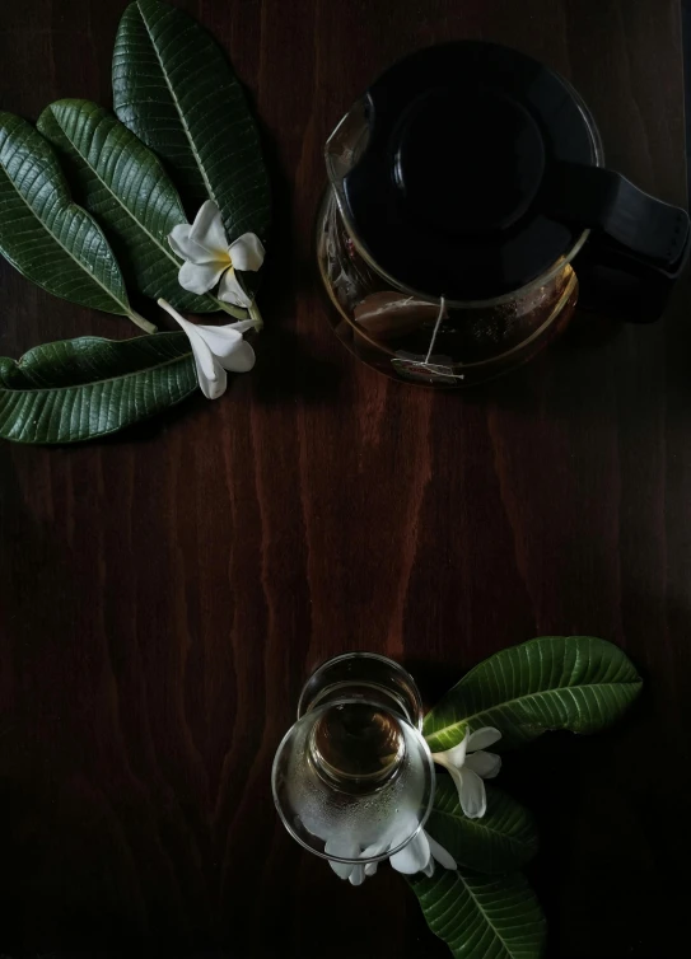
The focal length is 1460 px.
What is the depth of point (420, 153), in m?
0.679
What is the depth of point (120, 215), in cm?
80.5
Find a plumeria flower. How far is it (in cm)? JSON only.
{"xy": [400, 859], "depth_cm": 75.9}
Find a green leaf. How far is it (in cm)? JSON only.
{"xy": [538, 692], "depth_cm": 79.2}
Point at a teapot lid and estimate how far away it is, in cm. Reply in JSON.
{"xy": [467, 171], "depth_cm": 67.7}
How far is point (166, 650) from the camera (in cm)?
81.1
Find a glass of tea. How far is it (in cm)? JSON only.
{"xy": [355, 762], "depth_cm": 79.5}
